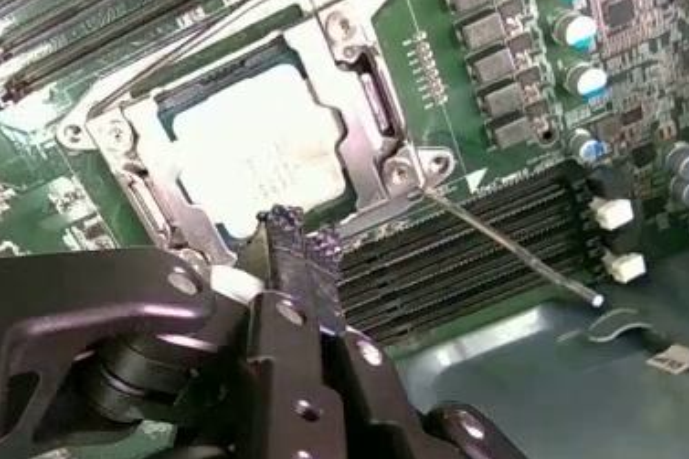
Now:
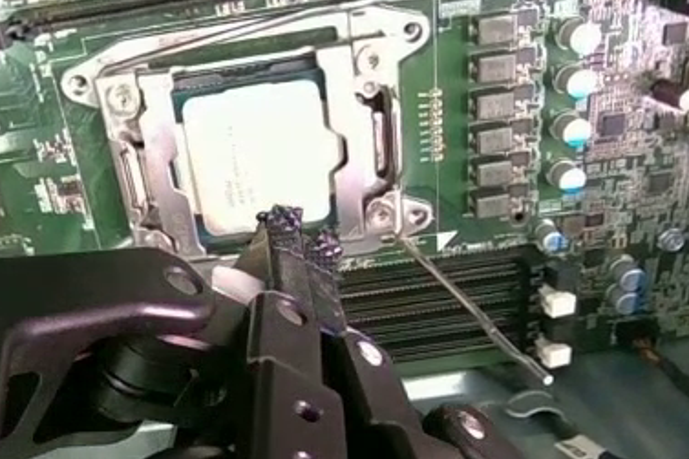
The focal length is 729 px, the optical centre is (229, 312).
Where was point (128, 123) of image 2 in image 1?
[128, 155]
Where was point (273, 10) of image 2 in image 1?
[232, 6]
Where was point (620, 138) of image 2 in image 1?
[634, 22]
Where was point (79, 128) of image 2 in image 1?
[86, 173]
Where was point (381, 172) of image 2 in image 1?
[386, 132]
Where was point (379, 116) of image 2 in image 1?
[367, 77]
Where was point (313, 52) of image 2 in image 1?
[281, 35]
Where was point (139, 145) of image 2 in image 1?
[144, 172]
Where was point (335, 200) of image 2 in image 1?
[347, 172]
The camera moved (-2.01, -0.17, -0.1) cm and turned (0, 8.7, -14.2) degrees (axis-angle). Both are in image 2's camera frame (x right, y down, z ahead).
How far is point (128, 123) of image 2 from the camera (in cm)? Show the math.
Match in image 1: (128, 155)
Lens distortion: small
Without the rotation = (128, 155) rotated by (0, -8.7, 14.2) degrees = (57, 116)
Parallax in x = 57 - 128 = -71 px
Pixels from centre = 57 - 229 = -172 px
Depth = (focal length · move right - pixels from centre · move ahead) / parallax = (729 · (-2.01) - (-172) · (-0.1)) / (-71) = (-1465.29 - 17.2) / (-71) = -1482.49 / (-71) = 20.9 cm
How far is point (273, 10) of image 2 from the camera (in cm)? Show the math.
Match in image 1: (232, 6)
Lens distortion: small
Without the rotation = (232, 6) rotated by (0, -8.7, 14.2) degrees = (197, 2)
Parallax in x = 197 - 273 = -76 px
Pixels from centre = 197 - 229 = -32 px
Depth = (focal length · move right - pixels from centre · move ahead) / parallax = (729 · (-2.01) - (-32) · (-0.1)) / (-76) = (-1465.29 - 3.2) / (-76) = -1468.49 / (-76) = 19.3 cm
